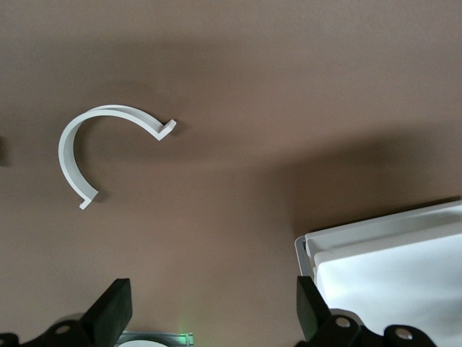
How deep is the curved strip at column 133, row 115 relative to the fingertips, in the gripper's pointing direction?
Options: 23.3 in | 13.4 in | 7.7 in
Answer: 7.7 in
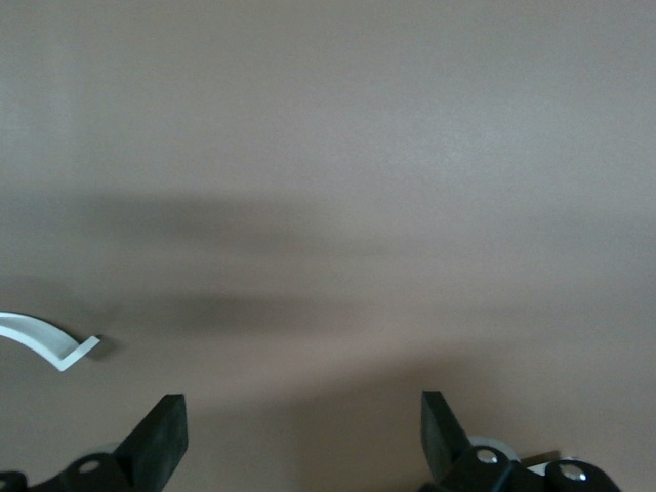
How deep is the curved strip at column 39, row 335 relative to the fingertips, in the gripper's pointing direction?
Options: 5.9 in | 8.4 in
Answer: 5.9 in
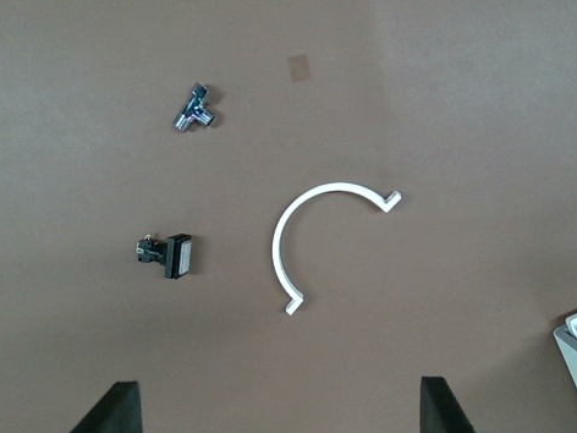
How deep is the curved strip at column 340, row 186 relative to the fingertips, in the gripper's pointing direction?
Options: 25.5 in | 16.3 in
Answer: 16.3 in
